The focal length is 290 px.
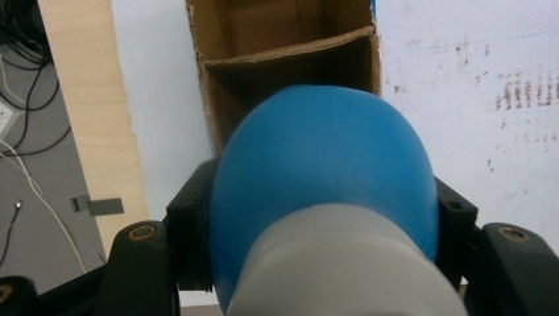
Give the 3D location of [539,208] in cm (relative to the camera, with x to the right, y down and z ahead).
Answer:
(31.7, 6.1, 34.6)

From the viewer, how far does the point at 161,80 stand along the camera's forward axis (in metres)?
0.330

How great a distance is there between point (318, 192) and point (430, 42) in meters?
0.316

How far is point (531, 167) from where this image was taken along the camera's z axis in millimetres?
336

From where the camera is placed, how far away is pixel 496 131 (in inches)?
12.88

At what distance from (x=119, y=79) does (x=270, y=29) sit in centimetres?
19.0

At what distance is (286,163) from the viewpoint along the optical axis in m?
0.071

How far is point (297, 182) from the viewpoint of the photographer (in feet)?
0.228

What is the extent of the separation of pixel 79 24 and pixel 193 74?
0.471 ft

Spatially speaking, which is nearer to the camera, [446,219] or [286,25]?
[446,219]

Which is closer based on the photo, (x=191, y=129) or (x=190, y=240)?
(x=190, y=240)

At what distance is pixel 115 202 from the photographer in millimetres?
376

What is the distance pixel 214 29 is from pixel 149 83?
0.162 m

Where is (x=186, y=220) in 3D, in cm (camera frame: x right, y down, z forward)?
(-2.5, 1.6, 7.5)

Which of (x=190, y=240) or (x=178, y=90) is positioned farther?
(x=178, y=90)

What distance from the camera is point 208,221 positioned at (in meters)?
0.080

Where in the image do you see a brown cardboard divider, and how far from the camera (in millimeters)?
[290,53], 159 millimeters

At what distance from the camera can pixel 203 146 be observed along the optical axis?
1.133ft
